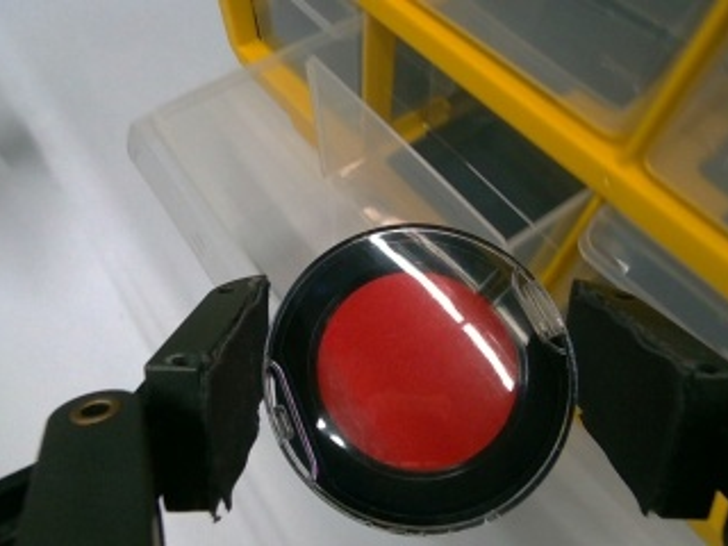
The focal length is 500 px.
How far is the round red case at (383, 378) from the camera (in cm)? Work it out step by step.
True span ≈ 5.0 cm
Opposite edges: (267, 378), (574, 378)
Span in pixels = 574 − 267 = 307 px
Depth = focal length × true span / span in pixels = 500 × 5.0 / 307 = 8.1 cm
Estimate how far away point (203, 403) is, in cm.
6.4
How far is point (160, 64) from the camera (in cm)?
33.7
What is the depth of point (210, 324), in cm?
7.7
